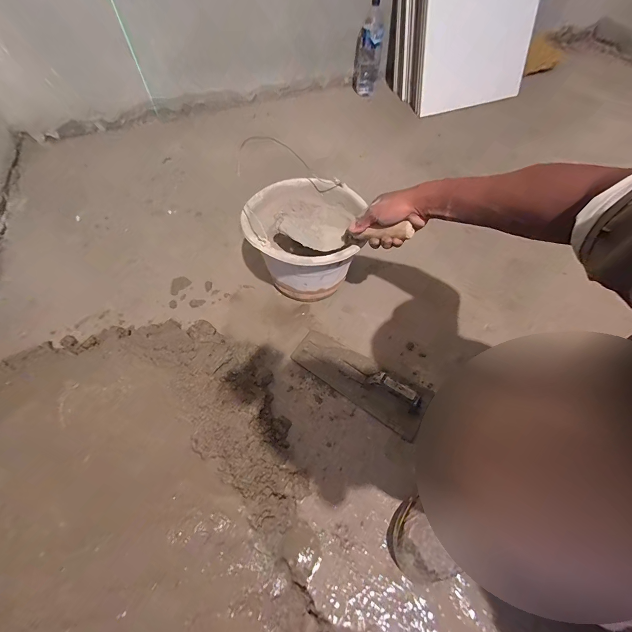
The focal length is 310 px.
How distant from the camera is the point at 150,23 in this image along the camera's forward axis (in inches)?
43.35

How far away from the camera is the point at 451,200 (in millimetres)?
450

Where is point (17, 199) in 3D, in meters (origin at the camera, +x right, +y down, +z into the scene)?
(-0.965, -0.379, 1.008)

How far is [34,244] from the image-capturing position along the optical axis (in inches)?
35.53

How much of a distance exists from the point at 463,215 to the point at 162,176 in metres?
1.013

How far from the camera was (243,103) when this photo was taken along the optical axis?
133.0 cm

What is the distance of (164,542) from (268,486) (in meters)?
0.170

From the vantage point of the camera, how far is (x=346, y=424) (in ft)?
2.038

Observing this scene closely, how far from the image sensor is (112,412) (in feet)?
1.940

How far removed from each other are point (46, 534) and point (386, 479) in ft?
1.837

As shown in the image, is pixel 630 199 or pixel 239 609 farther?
pixel 239 609

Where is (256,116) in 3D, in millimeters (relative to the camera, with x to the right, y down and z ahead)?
(-255, -860, 1343)

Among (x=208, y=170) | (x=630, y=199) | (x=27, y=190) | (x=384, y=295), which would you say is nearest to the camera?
(x=630, y=199)

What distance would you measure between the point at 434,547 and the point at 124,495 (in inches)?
19.42

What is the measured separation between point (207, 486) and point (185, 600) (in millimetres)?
143

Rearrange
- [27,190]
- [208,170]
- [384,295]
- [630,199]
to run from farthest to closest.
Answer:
1. [208,170]
2. [27,190]
3. [384,295]
4. [630,199]

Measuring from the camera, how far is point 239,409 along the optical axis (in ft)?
1.974

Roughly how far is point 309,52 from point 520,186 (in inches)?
53.55

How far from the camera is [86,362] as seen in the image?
657 millimetres

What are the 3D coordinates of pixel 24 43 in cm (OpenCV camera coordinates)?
(-91.7, -85.7, 97.8)

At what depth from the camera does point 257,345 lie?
0.736m

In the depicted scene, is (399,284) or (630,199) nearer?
(630,199)

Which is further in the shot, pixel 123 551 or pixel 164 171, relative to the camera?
pixel 164 171
